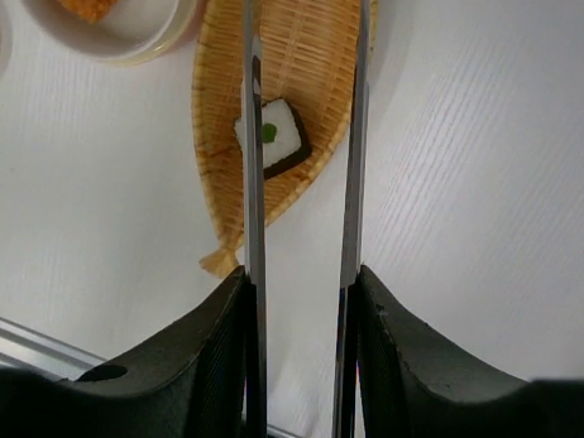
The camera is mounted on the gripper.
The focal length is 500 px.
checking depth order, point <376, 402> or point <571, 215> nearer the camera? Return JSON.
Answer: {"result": "point <376, 402>"}
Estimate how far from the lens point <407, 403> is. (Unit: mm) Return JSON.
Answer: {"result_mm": 71}
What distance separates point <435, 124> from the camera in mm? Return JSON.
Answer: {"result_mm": 334}
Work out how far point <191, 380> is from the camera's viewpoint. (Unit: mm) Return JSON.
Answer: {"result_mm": 73}
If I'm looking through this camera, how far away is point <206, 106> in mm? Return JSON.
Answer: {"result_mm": 329}
